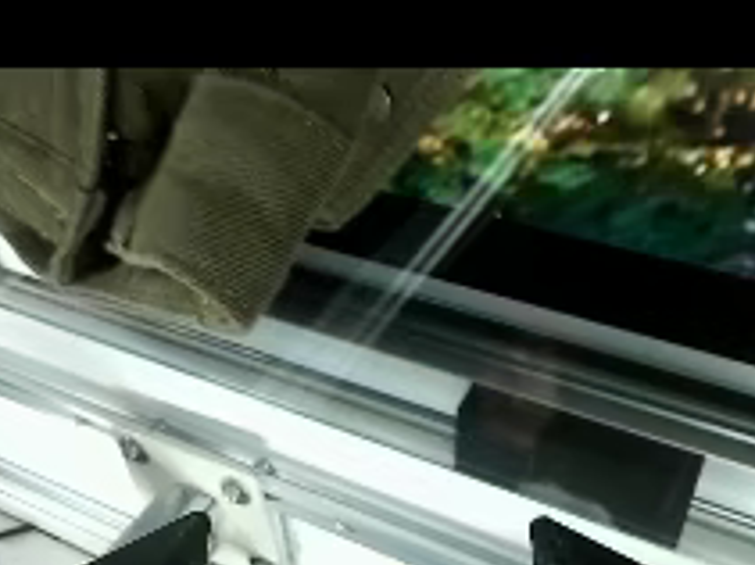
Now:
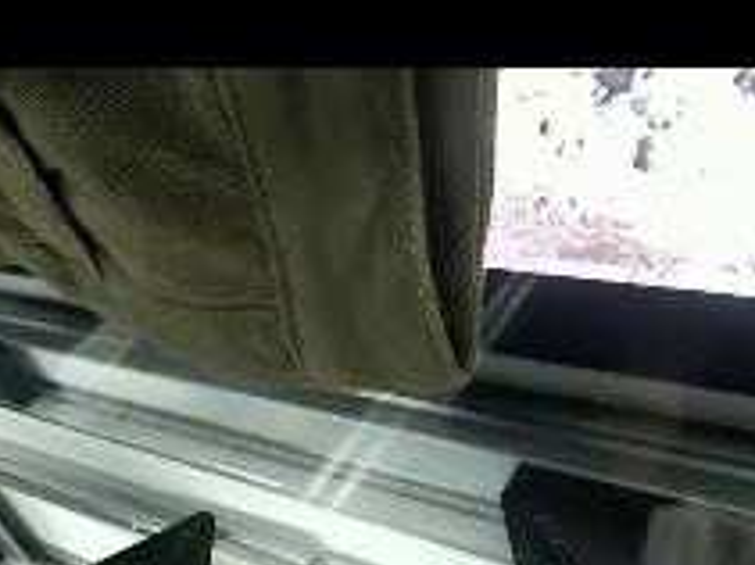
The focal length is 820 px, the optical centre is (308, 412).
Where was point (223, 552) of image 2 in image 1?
[180, 456]
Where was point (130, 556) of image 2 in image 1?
on the gripper
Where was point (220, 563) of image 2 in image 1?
[173, 466]
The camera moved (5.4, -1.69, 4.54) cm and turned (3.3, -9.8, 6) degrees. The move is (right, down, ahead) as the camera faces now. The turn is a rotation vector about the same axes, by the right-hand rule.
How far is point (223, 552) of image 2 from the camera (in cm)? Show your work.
Match in image 1: (180, 456)
Lens distortion: small
Without the rotation = (180, 456) rotated by (-3.3, 9.8, -6) degrees = (328, 509)
Parallax in x = 328 - 223 = 105 px
Pixels from centre = 328 - 308 = 20 px
Depth = (focal length · move right - pixels from centre · move ahead) / parallax = (820 · 5.4 - 20 · 4.54) / 105 = (4428 - 90.8) / 105 = 4337.2 / 105 = 41.3 cm
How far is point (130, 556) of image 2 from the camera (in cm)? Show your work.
Match in image 1: it moves with the camera, so can't triangulate
Depth ≈ 14.0 cm
